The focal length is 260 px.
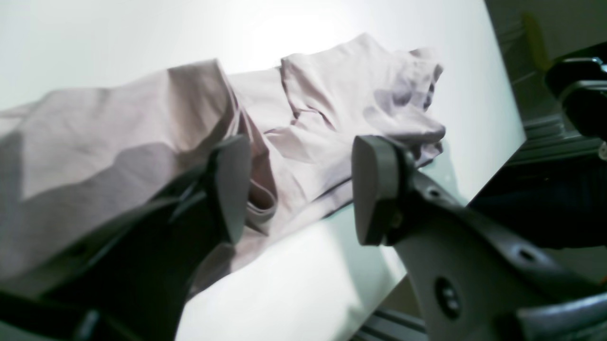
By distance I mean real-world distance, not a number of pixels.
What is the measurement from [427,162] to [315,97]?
219 millimetres

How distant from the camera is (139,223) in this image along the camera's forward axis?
6.0 centimetres

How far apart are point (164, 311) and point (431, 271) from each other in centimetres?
7.5

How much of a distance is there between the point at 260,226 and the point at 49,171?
0.401 feet

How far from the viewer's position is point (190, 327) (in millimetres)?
168

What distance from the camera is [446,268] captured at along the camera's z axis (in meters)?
0.068

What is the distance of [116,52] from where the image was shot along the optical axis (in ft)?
0.547

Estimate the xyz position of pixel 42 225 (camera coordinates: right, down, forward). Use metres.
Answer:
(-0.138, 0.027, 0.131)

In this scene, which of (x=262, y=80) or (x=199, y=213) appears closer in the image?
(x=199, y=213)

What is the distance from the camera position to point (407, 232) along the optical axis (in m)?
0.084

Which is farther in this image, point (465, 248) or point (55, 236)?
point (55, 236)

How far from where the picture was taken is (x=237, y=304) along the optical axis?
19.0 centimetres

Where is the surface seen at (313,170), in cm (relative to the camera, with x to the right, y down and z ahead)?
(0.5, -0.3, 23.6)

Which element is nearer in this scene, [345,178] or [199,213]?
[199,213]

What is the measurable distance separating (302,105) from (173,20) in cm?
12.1

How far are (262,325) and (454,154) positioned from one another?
0.413 metres

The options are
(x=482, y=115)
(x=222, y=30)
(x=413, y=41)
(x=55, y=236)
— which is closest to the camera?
(x=55, y=236)

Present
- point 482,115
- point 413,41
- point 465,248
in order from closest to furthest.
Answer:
point 465,248
point 413,41
point 482,115

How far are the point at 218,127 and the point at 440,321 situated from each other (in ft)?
0.541

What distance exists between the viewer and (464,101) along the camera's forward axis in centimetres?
50.8

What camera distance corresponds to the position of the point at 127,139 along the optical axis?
0.161 meters

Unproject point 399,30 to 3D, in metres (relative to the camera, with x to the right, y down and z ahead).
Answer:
(0.133, -0.209, 0.375)

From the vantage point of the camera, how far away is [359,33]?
0.318 metres
